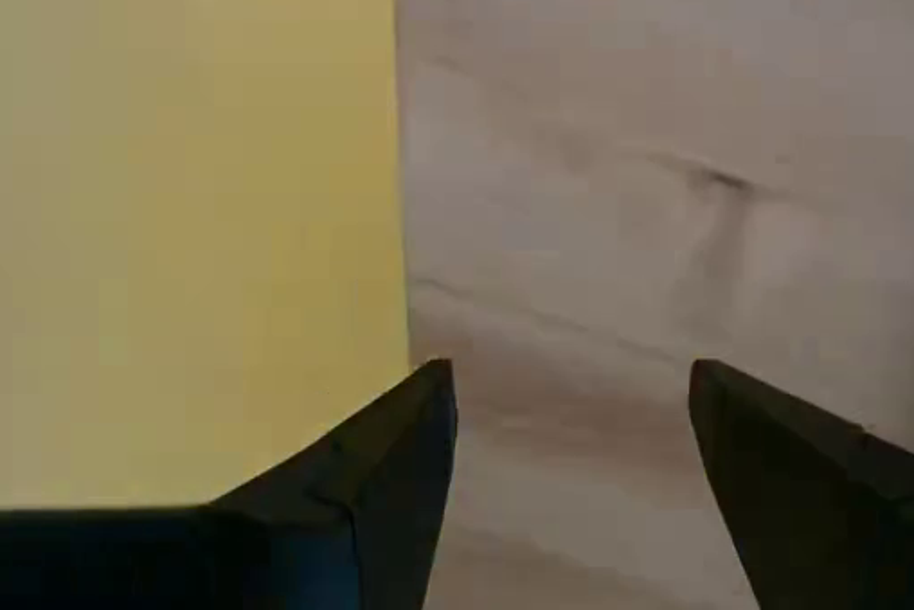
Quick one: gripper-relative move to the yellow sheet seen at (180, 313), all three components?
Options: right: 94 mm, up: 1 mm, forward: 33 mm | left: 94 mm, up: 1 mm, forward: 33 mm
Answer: left: 94 mm, up: 1 mm, forward: 33 mm
